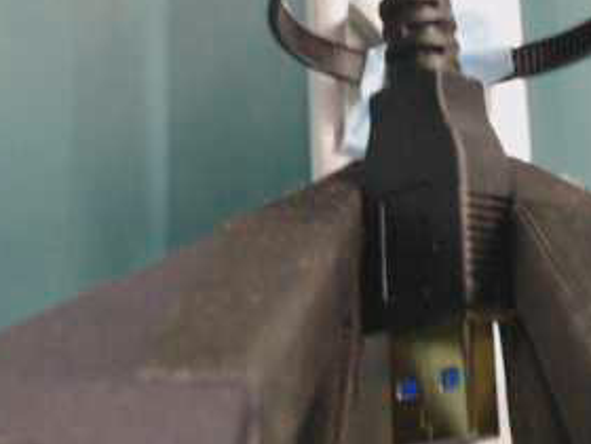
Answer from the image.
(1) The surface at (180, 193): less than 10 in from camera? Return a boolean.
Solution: True
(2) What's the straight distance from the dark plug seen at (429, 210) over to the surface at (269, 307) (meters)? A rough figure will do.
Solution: ~0.05 m.
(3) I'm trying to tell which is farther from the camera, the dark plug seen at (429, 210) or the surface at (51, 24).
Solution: The surface at (51, 24).
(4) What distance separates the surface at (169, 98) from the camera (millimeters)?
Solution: ~211 mm.
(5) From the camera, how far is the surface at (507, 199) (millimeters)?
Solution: ~141 mm.
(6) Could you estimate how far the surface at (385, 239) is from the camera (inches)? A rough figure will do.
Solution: ~6 in.
